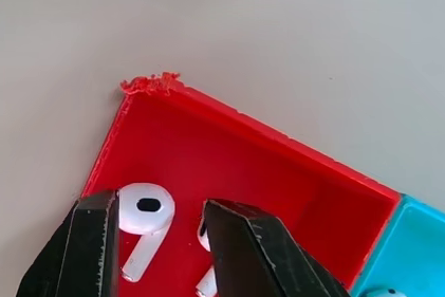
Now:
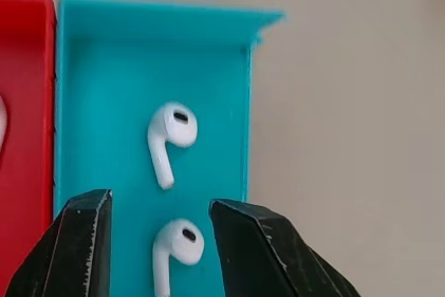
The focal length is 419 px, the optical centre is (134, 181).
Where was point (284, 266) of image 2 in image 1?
on the gripper
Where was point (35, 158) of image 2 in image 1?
hidden
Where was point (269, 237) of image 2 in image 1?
on the gripper
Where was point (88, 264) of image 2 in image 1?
on the gripper
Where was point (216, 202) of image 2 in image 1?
on the gripper
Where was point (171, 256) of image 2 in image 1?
out of view
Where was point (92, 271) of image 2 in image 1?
on the gripper
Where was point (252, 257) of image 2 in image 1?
on the gripper
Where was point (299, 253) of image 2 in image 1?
on the gripper
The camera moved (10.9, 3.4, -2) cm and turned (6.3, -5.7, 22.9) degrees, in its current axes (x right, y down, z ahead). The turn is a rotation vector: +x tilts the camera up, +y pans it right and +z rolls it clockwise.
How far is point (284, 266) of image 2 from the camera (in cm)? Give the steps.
Same point in image 1: it moves with the camera, so can't triangulate
Depth by eye: about 6.8 cm
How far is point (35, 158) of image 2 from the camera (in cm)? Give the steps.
Same point in image 1: hidden, so can't triangulate
Depth by eye: about 16.2 cm
